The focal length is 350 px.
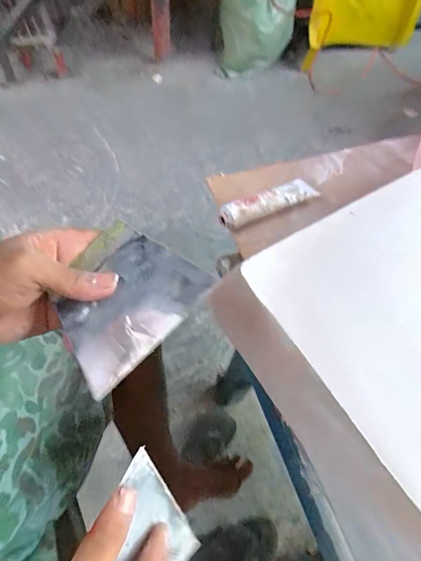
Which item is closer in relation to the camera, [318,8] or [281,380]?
[281,380]

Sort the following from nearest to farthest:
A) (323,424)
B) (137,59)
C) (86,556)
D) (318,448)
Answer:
(86,556) < (323,424) < (318,448) < (137,59)

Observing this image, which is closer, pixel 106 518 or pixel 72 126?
pixel 106 518

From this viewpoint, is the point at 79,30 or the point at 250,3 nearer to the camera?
the point at 250,3

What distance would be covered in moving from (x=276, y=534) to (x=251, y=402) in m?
0.34

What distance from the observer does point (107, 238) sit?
28.0 cm

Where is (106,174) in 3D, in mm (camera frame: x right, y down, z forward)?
(-486, -497, 1648)

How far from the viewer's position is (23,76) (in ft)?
6.16

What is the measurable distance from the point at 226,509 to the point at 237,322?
0.86m

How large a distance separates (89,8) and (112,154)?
3.478 ft

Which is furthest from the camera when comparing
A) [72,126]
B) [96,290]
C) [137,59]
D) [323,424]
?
[137,59]

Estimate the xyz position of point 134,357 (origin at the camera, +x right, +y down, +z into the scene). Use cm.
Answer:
(-5.1, 5.3, 23.9)

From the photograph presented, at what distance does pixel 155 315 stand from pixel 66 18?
8.217 ft

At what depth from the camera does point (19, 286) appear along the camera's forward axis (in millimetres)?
228

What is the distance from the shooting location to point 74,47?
202.8 centimetres

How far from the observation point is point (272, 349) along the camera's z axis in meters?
0.32

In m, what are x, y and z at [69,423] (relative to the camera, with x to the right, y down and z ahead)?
(-0.169, 0.172, 0.423)

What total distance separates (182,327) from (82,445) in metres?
0.82

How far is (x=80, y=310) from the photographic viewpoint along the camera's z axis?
0.26m

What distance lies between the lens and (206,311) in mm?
1210

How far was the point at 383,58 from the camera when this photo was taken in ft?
6.35

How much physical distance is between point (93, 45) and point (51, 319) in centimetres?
233.9

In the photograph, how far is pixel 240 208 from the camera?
0.48 meters
